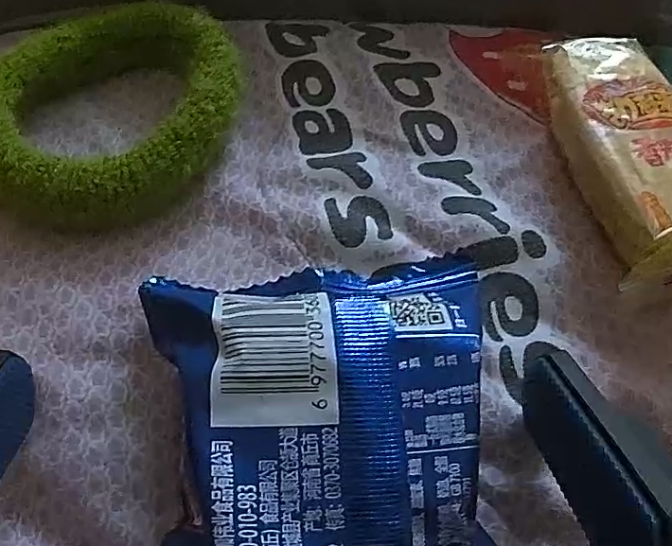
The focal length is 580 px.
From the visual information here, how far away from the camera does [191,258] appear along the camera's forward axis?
0.439 feet

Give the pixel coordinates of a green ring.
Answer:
(104, 125)

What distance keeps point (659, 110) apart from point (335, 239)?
0.321 feet

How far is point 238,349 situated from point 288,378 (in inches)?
0.40

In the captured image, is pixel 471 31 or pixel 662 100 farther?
pixel 471 31

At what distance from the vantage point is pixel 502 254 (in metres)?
0.14

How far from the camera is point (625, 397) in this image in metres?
0.12

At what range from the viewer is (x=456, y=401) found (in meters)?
0.10

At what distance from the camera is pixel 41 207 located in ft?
0.41

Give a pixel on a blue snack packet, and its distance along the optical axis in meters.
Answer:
(325, 431), 0.097 meters

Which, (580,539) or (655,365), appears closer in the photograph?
(580,539)

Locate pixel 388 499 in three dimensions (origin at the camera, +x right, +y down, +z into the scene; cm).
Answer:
(0.9, 3.9, 9.4)

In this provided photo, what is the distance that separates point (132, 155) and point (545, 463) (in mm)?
117

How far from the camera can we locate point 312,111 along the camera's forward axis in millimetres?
167

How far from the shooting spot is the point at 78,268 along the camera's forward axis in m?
0.13

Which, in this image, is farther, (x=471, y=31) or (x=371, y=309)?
(x=471, y=31)

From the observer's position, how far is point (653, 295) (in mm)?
135

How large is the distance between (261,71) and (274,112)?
18 millimetres

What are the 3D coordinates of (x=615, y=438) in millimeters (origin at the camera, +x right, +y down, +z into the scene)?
(45, 28, 85)
